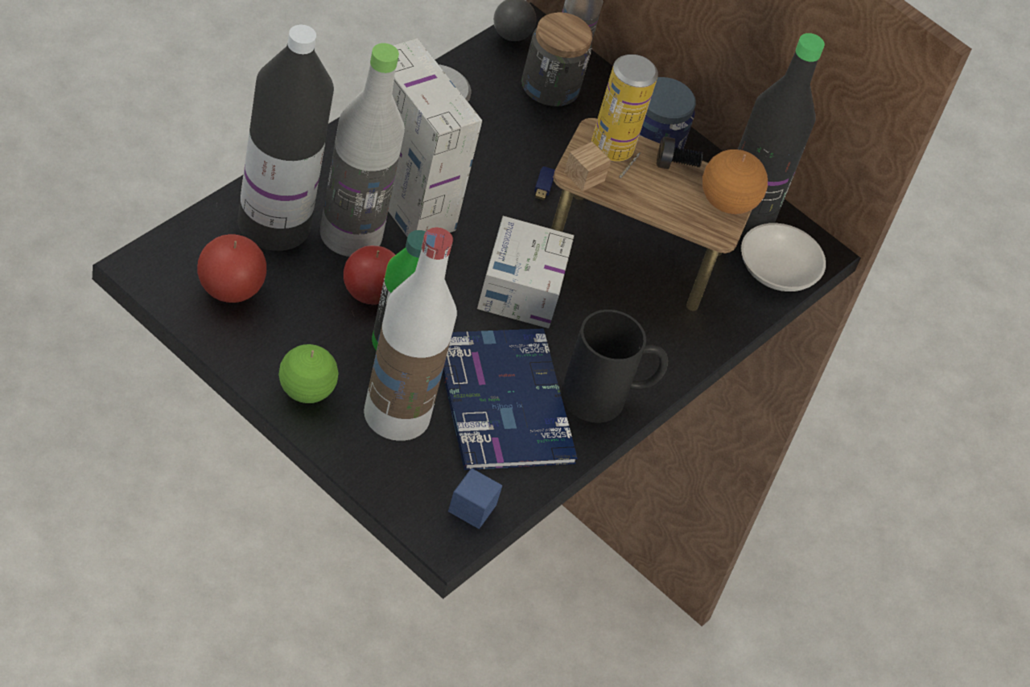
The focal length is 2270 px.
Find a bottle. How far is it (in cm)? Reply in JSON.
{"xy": [286, 145], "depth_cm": 256.0}
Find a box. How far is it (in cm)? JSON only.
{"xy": [525, 272], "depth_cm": 266.2}
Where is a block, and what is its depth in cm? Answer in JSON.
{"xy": [475, 498], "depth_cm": 247.1}
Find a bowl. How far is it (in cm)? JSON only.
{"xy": [783, 257], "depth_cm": 283.9}
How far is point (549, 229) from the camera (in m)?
2.71
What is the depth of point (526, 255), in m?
2.68
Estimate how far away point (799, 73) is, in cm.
267.2
